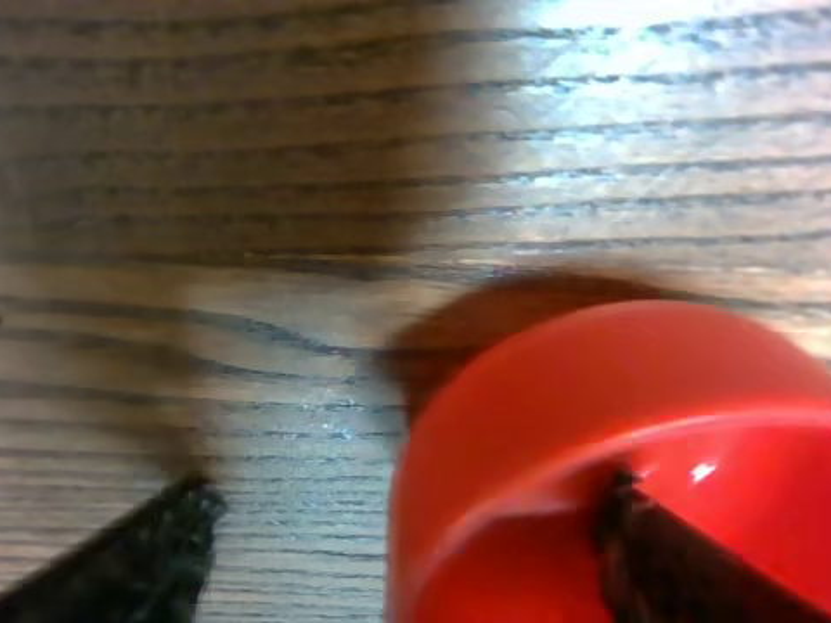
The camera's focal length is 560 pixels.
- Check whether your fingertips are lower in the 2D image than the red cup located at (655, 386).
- Yes.
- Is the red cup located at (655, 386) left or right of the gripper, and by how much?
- Right: 2.9 cm.
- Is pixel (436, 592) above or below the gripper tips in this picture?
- Below.
